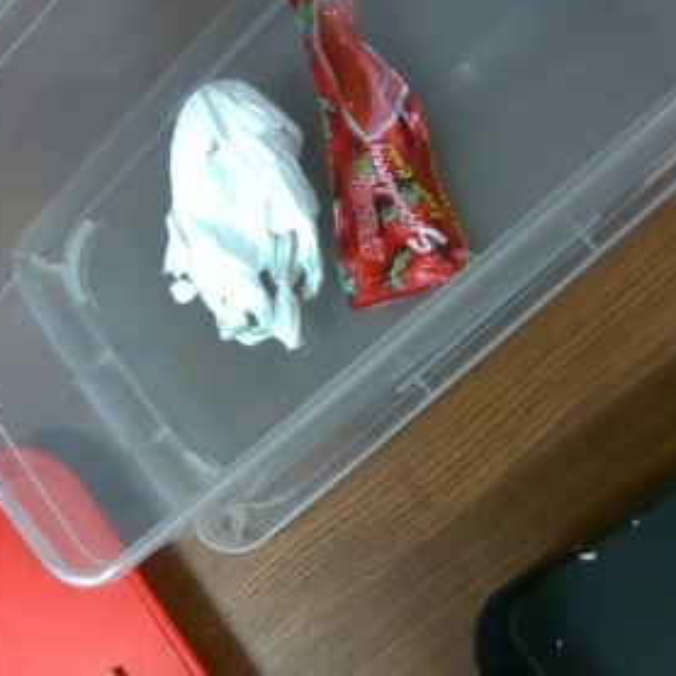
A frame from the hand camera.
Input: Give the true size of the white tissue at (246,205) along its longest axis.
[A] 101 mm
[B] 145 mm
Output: A
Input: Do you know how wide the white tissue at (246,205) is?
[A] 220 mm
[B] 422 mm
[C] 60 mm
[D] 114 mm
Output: C
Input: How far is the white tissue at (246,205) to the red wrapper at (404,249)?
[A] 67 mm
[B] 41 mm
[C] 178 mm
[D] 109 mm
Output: A
